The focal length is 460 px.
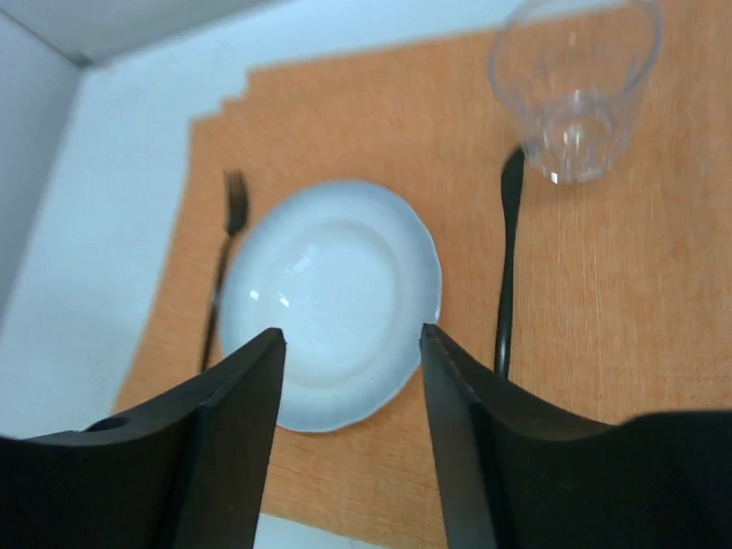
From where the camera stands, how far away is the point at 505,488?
0.058 metres

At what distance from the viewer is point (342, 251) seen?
35.3cm

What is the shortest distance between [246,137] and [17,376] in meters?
0.397

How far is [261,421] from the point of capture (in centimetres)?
11.4

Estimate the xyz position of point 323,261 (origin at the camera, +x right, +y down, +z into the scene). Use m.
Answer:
(-0.033, -0.010, 0.359)

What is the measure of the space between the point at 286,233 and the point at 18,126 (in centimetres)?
56.5

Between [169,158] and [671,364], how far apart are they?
20.04 inches

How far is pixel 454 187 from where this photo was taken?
1.110ft

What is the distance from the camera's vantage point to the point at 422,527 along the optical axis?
270mm

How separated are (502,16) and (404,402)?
31.5 cm

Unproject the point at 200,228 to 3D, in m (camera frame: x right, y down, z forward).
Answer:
(-0.159, -0.044, 0.439)

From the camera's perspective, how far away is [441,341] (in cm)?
12.6

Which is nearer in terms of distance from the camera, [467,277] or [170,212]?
[467,277]

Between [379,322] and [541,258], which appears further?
[379,322]

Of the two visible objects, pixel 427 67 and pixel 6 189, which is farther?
pixel 6 189

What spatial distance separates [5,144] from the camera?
2.118 ft

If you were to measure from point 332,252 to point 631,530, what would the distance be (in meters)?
0.327

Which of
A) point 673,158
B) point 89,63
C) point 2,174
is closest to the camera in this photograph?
point 673,158

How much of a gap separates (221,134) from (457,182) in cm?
25.6

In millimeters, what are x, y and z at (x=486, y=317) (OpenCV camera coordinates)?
(79, 28, 300)

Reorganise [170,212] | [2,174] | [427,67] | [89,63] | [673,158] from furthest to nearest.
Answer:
[89,63] > [2,174] > [170,212] > [427,67] > [673,158]

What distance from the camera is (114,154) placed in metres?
0.572

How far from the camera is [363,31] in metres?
0.435
